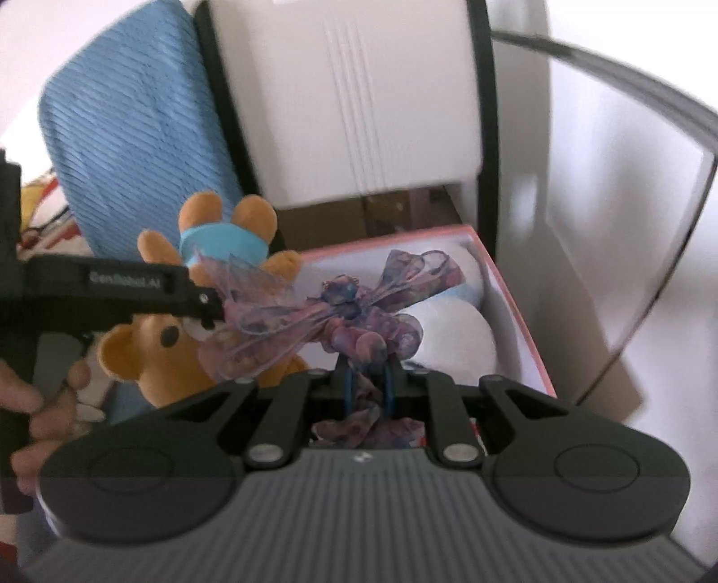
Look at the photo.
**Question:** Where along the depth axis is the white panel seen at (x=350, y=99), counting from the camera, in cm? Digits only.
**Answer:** 34.3

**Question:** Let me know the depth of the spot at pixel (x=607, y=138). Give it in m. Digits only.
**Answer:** 0.257

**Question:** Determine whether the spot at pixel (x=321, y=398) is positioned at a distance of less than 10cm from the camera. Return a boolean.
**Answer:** true

